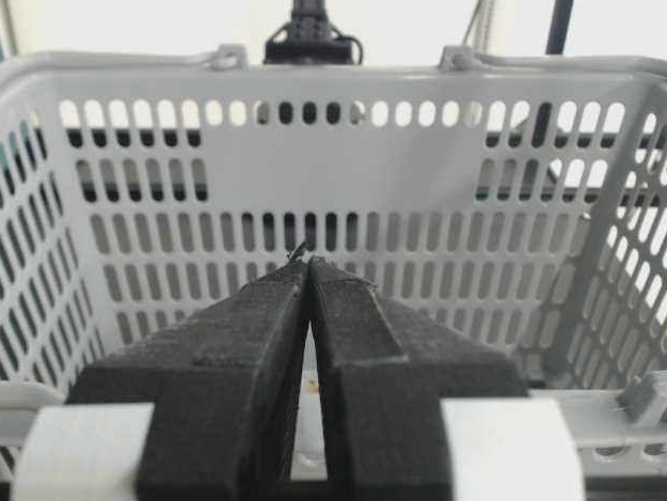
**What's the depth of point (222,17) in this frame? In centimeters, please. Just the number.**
110.4

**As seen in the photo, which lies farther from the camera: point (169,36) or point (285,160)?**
point (169,36)

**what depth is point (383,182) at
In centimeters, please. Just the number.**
44.6

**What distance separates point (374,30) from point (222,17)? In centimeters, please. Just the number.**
24.9

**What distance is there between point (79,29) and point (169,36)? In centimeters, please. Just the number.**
15.4

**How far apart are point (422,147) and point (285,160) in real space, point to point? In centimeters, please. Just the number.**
8.7

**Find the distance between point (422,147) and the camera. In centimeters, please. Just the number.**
43.2

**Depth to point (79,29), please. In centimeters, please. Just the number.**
113.2

